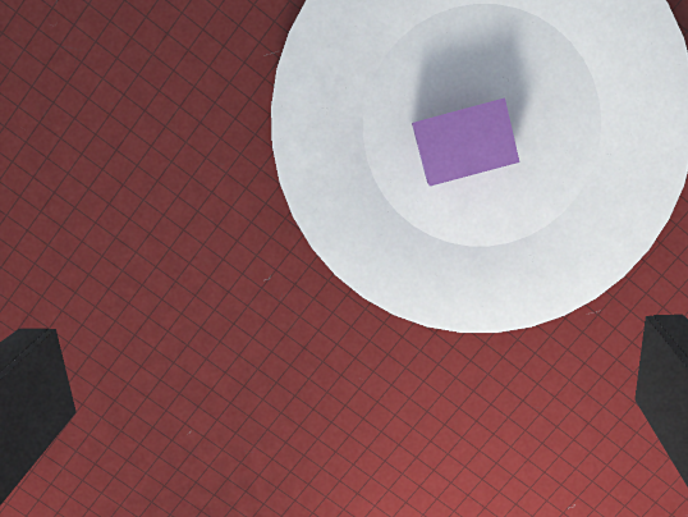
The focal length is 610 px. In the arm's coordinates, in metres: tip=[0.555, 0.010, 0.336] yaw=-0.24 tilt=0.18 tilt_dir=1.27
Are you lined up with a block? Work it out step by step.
Block: pixel (466, 142)
Where the gripper would land: (384, 199)
Offset right in the picture ≈ 0.049 m
Offset up in the picture ≈ 0.035 m
Picture right, in the arm's axes = (cos(yaw), sin(yaw)) = (cos(-0.24), sin(-0.24)) = (0.971, -0.238)
Picture up, in the arm's axes = (-sin(yaw), cos(yaw)) = (0.238, 0.971)
Move = offset right × picture right + offset up × picture up = 0.049 × (0.971, -0.238) + 0.035 × (0.238, 0.971) = (0.056, 0.022) m
Target = tip + move = (0.555, 0.010) + (0.056, 0.022) = (0.611, 0.032) m
Length of the move = √(0.056² + 0.022²) = 0.060 m
Lined up (within 0.02 m)? 0.060 ≥ 0.02, so no
